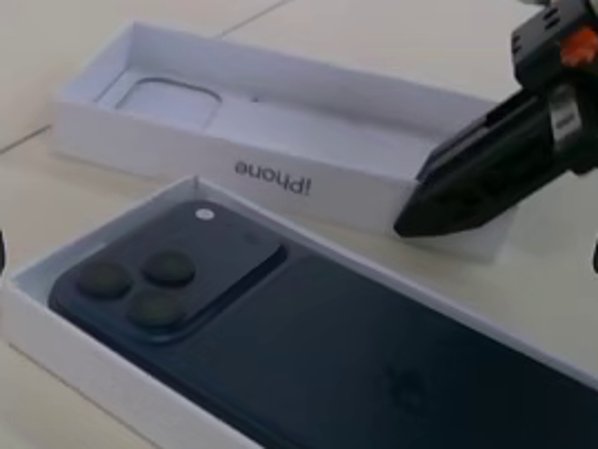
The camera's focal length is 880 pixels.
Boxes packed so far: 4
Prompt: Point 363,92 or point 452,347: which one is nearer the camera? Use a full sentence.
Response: In the depth comparison of point 363,92 and point 452,347, the closer one is point 452,347.

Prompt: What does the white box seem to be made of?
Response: It seems to be made of cardboard.

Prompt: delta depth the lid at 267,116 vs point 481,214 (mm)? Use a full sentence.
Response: The camera's distance to the lid at 267,116 is greater than its distance to point 481,214 by 94 millimeters.

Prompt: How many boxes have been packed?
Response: 4 boxes

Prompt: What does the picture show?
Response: A dark blue phone lies in an open white box, with the other half of the box behind it and a black gripper finger at the right.

